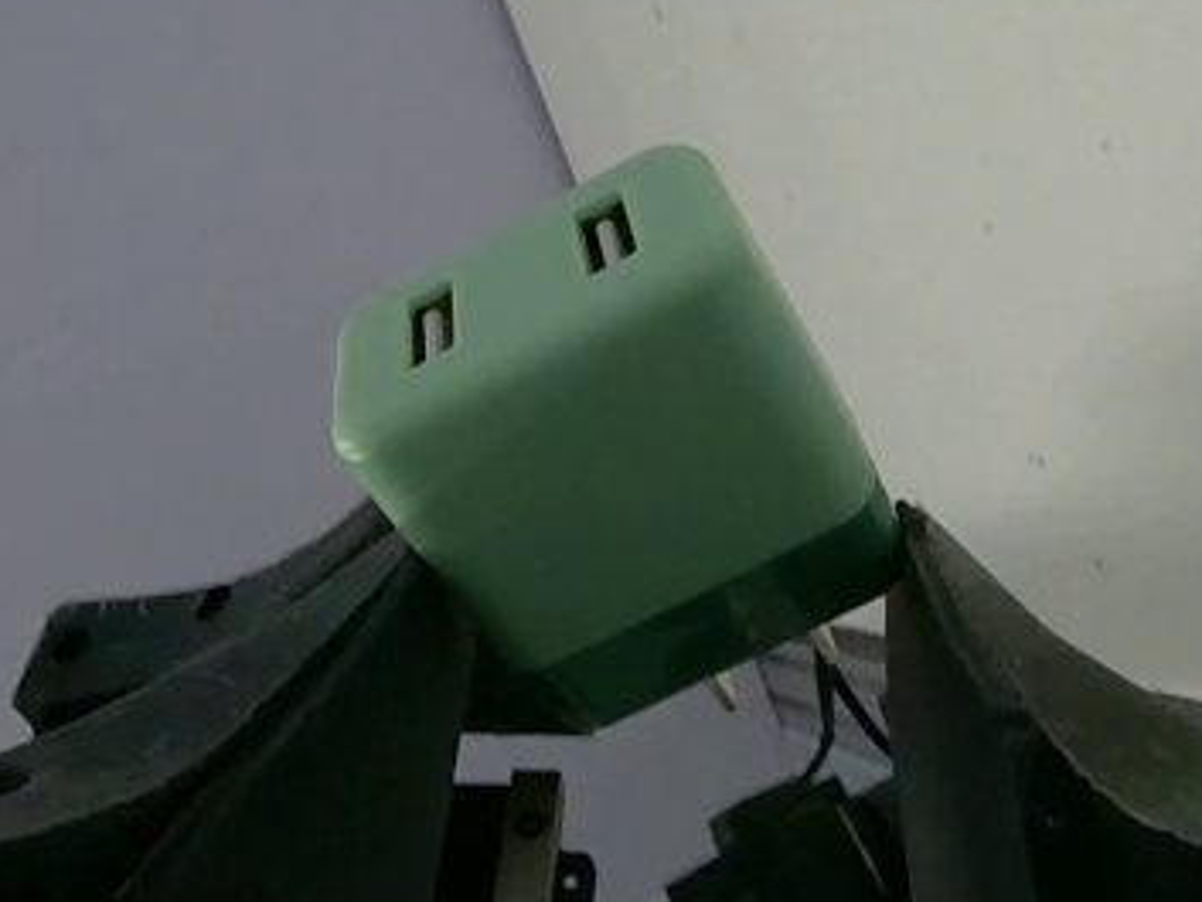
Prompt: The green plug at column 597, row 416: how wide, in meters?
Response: roughly 0.040 m

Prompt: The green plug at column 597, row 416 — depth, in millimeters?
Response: That's 116 mm.

